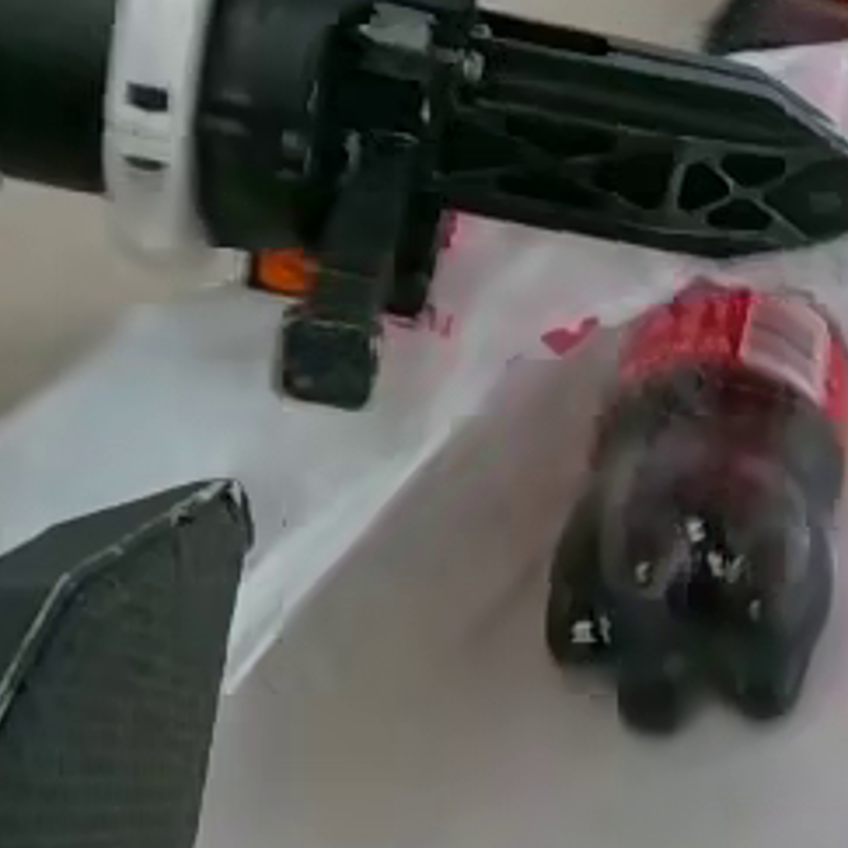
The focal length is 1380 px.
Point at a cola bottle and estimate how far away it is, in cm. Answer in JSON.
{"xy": [692, 574], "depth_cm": 26.5}
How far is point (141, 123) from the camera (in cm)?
18.8
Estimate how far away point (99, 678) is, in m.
0.075
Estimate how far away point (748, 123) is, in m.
0.211
